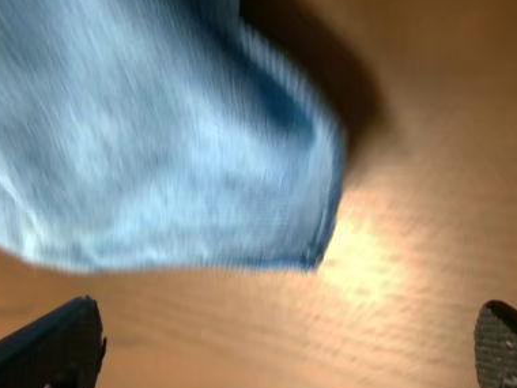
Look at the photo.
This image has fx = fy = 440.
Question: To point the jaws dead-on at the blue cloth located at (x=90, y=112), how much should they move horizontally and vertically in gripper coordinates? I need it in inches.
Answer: Left 2.8 inches, up 1.0 inches.

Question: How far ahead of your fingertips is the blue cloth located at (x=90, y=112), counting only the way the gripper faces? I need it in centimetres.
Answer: 8.2 centimetres.

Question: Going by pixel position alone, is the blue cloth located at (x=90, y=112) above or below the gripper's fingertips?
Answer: Above.

